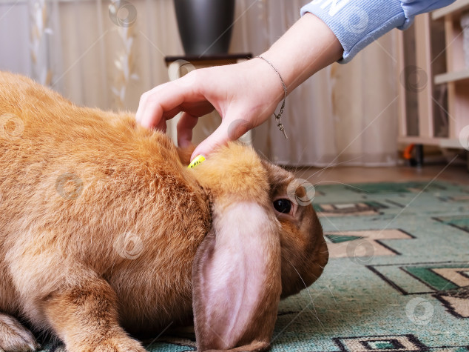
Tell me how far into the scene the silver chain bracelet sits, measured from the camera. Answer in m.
Its depth is about 0.835 m.
